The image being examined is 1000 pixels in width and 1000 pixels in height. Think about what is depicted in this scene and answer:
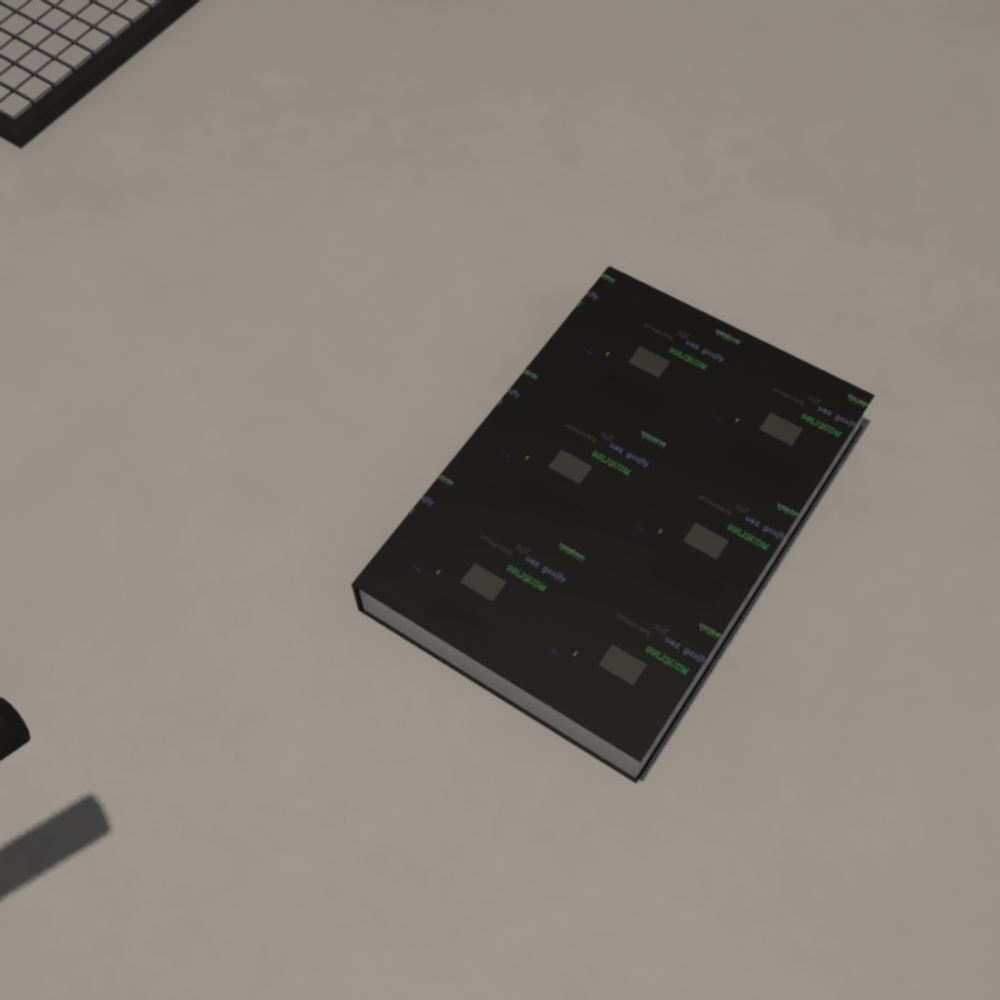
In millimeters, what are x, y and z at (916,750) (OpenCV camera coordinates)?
(205, 124, 640)

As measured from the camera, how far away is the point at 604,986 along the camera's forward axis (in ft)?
1.93

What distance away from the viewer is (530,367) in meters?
0.72

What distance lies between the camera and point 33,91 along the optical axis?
868mm

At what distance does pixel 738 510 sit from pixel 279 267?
0.33m

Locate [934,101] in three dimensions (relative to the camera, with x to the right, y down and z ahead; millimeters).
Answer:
(290, -266, 868)

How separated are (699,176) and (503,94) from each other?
0.488 ft

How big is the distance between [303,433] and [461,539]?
0.13m

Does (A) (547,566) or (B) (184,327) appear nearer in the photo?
(A) (547,566)

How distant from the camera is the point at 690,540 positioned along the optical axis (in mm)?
667

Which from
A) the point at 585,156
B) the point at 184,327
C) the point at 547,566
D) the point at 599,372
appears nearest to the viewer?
the point at 547,566

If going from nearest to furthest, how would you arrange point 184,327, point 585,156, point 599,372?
1. point 599,372
2. point 184,327
3. point 585,156

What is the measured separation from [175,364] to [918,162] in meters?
0.49

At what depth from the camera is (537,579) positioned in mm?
657

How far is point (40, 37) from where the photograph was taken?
0.90 meters

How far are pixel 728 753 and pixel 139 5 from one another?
2.147 ft

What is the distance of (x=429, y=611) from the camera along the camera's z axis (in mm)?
650

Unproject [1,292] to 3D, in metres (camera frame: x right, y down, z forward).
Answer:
(-0.308, -0.128, 0.802)

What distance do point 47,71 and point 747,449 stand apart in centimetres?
54.3

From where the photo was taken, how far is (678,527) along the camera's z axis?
2.200 ft

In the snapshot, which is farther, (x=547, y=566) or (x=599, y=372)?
(x=599, y=372)

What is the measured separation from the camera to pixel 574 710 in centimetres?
62.1
